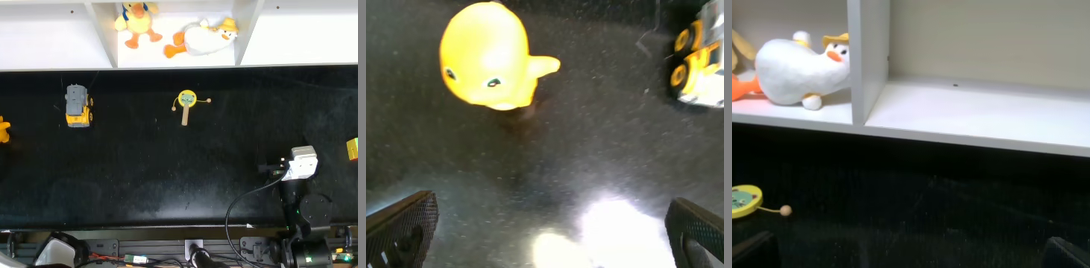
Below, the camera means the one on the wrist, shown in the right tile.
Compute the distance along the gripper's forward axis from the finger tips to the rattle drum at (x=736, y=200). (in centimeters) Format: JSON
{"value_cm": 16.8}

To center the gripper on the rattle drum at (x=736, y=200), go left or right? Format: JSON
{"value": "left"}

